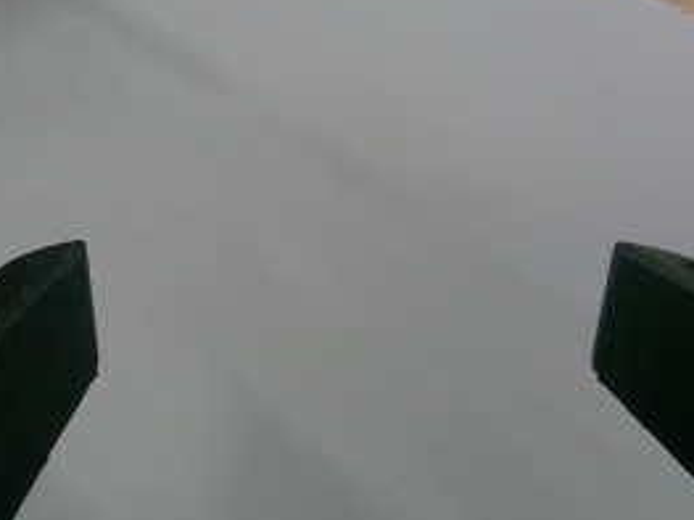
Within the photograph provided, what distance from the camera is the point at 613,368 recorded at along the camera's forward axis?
0.097 metres

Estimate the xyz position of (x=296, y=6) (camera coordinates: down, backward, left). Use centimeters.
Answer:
(-14.1, -31.4, 2.8)

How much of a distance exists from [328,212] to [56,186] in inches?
4.65

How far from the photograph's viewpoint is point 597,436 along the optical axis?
201 millimetres

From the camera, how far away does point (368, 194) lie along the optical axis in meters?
0.248

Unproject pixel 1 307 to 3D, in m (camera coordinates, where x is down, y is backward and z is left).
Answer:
(0.006, -0.068, 0.044)

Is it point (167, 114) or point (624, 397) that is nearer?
point (624, 397)

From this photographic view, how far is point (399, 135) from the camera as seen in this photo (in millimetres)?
268

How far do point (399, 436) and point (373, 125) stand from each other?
0.144 m

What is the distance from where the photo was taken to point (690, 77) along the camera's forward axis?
0.308 m

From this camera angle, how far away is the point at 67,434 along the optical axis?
183mm

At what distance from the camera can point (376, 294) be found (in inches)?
8.75

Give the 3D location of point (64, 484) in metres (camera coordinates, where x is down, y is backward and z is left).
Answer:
(0.071, -0.175, 0.090)

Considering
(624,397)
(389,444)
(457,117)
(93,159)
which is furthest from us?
(457,117)

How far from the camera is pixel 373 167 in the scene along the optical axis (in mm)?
256

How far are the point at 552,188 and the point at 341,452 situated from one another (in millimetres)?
148

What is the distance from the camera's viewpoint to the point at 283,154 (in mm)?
255

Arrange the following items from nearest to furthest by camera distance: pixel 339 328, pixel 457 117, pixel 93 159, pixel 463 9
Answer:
pixel 339 328, pixel 93 159, pixel 457 117, pixel 463 9

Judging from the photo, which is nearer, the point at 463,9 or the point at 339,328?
the point at 339,328

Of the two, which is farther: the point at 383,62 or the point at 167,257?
the point at 383,62

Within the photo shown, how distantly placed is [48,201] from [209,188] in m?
0.069

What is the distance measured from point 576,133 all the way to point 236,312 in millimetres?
181

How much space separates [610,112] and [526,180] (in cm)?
6.8
